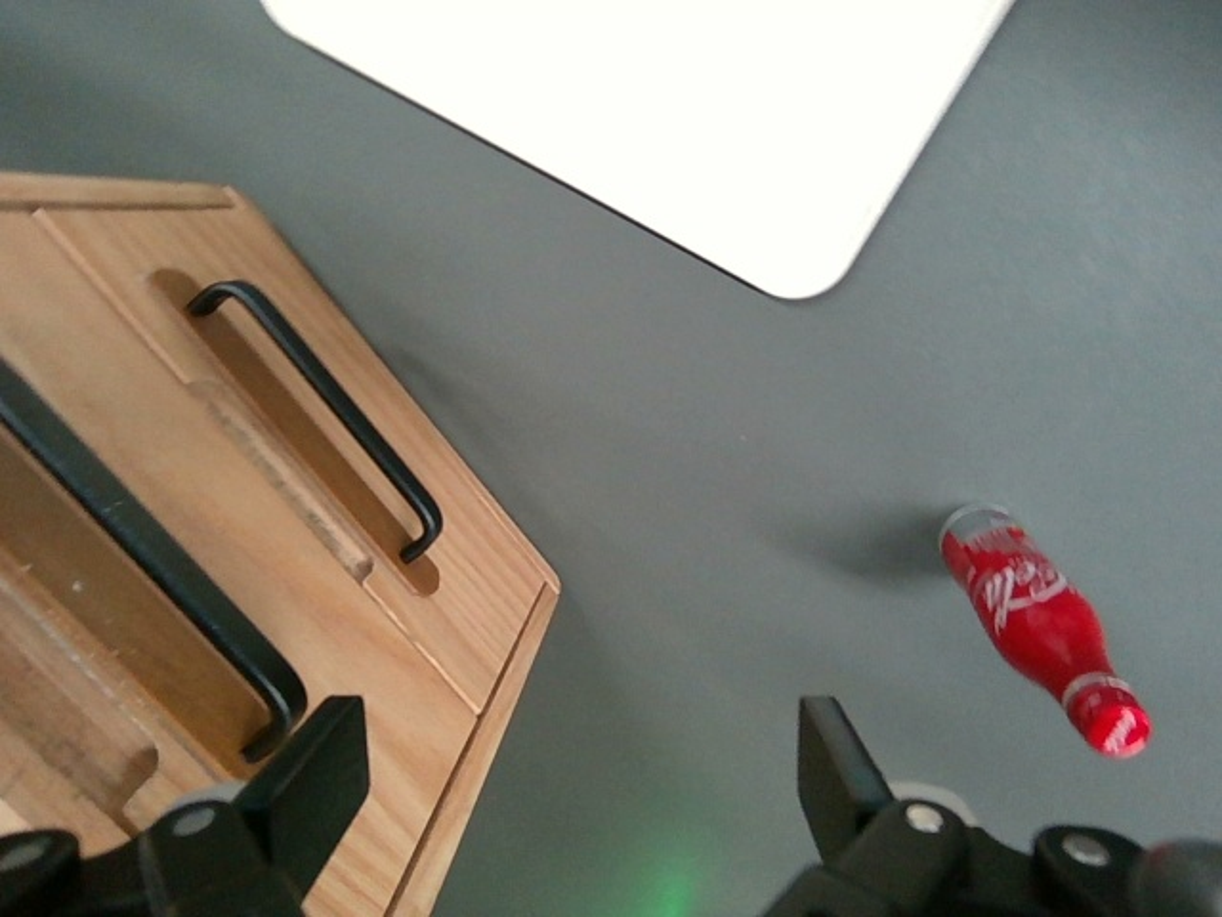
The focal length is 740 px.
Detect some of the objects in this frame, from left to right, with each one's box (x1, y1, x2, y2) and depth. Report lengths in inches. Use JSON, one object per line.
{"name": "wooden drawer cabinet", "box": [0, 176, 559, 915], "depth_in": 13.2}
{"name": "white board", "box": [263, 0, 1012, 298], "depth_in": 16.8}
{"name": "red coca-cola bottle", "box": [939, 504, 1151, 758], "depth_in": 14.9}

